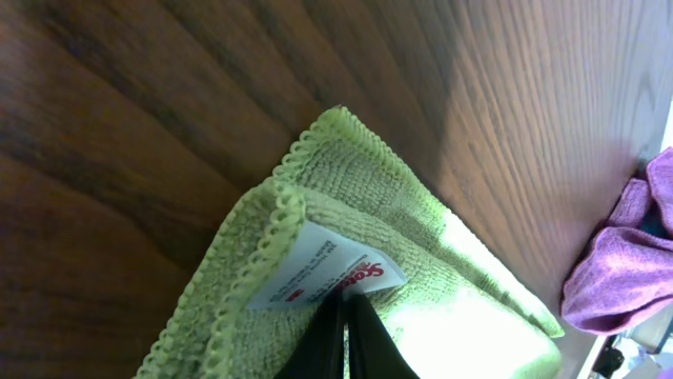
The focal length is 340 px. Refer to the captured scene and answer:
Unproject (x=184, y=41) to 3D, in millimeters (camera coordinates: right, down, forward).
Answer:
(-24, -23, 53)

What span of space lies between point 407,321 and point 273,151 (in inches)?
2.98

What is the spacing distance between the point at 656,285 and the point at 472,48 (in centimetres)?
41.6

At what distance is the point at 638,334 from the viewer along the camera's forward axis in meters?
1.017

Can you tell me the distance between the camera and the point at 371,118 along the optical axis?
8.5 cm

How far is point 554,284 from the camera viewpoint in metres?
0.307

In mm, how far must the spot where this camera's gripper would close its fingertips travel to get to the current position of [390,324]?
22

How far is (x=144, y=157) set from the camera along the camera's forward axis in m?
0.055

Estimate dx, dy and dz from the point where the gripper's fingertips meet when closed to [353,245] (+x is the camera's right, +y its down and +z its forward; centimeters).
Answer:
(0.4, -2.2, -2.1)

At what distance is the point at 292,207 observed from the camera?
0.203 feet

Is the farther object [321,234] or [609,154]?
[609,154]

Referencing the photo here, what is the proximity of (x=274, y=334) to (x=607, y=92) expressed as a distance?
0.809ft

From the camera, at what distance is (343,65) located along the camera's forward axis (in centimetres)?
7.4

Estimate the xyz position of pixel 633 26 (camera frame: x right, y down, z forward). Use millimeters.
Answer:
(175, -97, 201)

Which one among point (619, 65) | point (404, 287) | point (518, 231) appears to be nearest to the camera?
point (404, 287)

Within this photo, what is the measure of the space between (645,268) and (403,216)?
380 millimetres

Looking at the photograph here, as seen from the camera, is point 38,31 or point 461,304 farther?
point 461,304

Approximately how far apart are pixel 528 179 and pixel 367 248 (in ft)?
0.430

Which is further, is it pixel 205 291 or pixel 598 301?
pixel 598 301

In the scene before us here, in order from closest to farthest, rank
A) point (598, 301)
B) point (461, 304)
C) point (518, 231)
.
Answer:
1. point (461, 304)
2. point (518, 231)
3. point (598, 301)

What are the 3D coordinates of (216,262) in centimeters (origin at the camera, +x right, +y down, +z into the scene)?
(-2.3, 1.4, 6.5)

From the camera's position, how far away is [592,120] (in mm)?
211

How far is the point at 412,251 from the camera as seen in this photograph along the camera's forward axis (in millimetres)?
99

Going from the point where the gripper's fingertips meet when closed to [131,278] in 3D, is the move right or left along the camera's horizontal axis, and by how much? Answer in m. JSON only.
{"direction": "left", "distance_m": 0.036}

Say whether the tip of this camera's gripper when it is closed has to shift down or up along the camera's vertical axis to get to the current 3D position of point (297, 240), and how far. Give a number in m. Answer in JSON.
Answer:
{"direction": "up", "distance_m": 0.024}

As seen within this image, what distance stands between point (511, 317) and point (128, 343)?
7.23 inches

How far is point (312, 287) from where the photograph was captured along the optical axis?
0.252 feet
